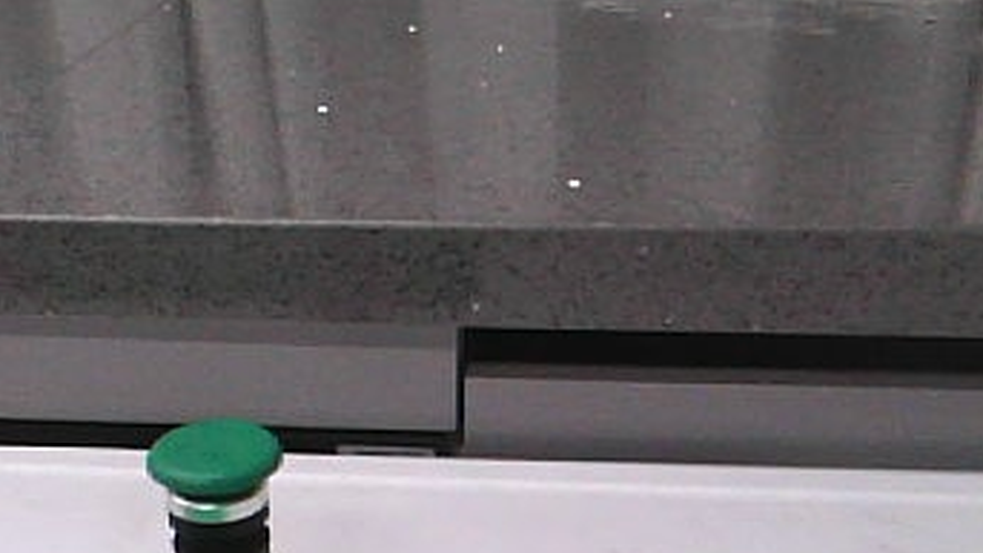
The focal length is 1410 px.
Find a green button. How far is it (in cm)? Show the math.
Position in the image: (207, 462)
Edges: (147, 459), (279, 459)
Apparent size = 279 - 147 = 132 px
Actual size ~ 3.7 cm
Distance from the camera = focal length * actual size / apparent size = 1410 * 3.7 / 132 = 39.5 cm
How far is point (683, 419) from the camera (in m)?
0.54
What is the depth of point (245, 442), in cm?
40.0
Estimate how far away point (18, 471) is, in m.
0.55
